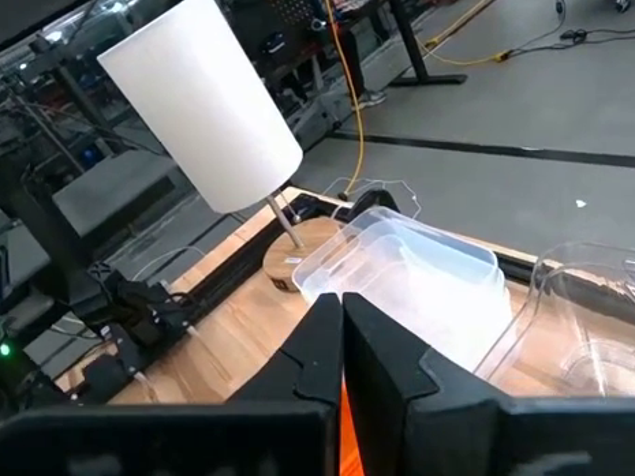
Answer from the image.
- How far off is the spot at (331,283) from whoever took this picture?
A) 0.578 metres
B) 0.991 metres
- A
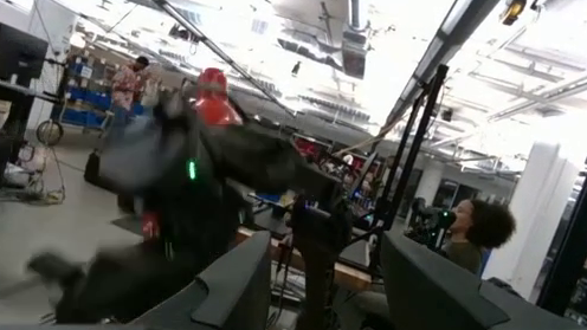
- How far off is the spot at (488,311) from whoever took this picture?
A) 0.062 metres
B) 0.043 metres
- A
